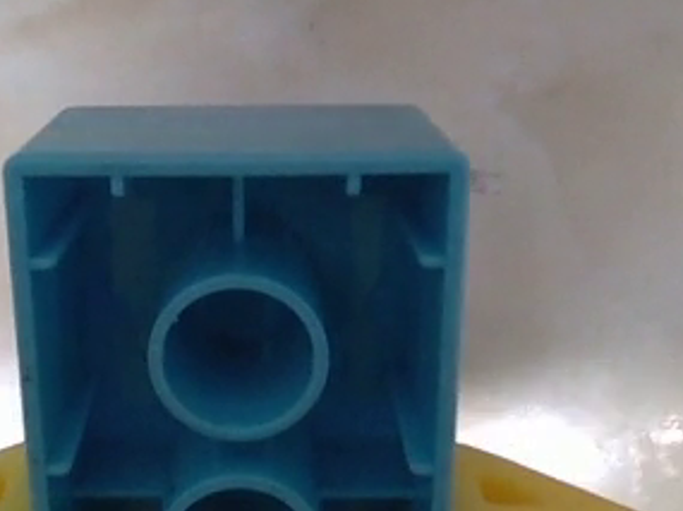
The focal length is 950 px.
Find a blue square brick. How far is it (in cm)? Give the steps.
Location: (236, 277)
Opposite edges: (25, 407), (454, 407)
Apparent span = 454 - 25 = 429 px
Actual span ≈ 3.2 cm
Distance from the camera = focal length × actual span / apparent span = 950 × 3.2 / 429 = 7.1 cm
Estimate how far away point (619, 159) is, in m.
0.119
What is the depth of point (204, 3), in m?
0.122
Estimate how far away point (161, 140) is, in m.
0.072
